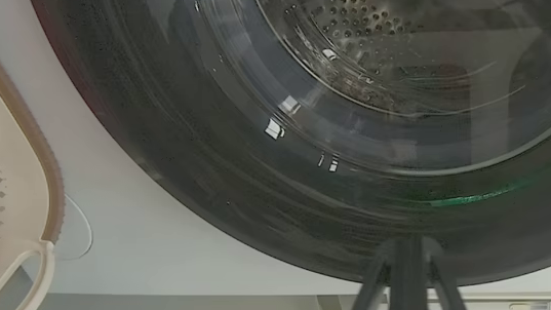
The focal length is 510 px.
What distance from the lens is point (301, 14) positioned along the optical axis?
378 millimetres

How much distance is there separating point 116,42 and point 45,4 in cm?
4.7

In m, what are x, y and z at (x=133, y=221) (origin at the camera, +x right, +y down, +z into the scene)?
(-0.121, 0.060, 0.488)

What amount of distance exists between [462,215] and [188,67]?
0.22 metres

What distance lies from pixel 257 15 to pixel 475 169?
0.650 ft

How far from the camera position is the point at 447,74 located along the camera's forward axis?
0.36 meters

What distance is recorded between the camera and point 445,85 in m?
0.36

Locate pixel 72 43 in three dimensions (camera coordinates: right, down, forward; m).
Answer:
(-0.126, -0.071, 0.362)

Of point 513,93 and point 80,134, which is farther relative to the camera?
point 80,134

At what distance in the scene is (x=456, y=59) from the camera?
35.6 centimetres

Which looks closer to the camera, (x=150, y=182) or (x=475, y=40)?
(x=475, y=40)

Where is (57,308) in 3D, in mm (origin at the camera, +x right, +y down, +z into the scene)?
(-243, 178, 646)

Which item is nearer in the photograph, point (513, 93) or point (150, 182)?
point (513, 93)

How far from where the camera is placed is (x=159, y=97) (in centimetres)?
36.8

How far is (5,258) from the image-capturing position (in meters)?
0.44

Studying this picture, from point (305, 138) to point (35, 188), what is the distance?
22.9 cm

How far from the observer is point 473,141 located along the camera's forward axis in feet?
1.17

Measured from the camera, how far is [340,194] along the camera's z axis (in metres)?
0.39

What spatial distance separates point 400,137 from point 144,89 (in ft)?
0.60

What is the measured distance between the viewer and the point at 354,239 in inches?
15.34
